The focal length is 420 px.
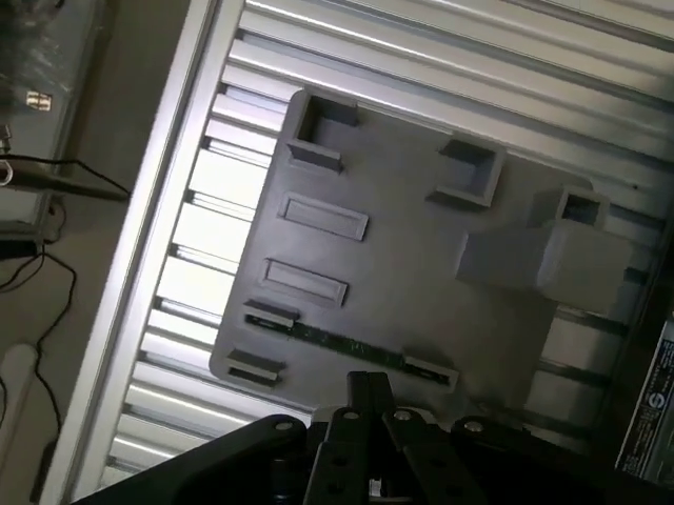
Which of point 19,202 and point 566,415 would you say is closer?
point 566,415

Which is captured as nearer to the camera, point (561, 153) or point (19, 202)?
point (561, 153)

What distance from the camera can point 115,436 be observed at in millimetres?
298

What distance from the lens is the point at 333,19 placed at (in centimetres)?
29.0

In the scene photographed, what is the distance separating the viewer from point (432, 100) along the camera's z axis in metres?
0.288

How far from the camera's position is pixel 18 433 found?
1165 millimetres

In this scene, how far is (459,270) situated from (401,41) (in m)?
0.165

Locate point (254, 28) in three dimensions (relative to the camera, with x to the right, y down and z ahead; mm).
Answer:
(-58, -162, 291)

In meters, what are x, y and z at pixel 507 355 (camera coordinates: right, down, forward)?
(0.118, 0.068, 0.286)

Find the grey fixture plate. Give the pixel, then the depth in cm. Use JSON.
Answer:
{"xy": [410, 253], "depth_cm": 28.2}

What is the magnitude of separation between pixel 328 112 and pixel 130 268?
17.7 centimetres

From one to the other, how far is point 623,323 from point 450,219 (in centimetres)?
14.5

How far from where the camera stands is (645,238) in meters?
0.288

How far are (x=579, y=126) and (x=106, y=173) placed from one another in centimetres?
115.4

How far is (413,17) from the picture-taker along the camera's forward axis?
0.288 meters

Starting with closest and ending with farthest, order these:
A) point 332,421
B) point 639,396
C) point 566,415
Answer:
point 332,421 → point 639,396 → point 566,415

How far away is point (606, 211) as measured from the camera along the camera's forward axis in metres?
0.246

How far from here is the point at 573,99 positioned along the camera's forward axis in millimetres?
286
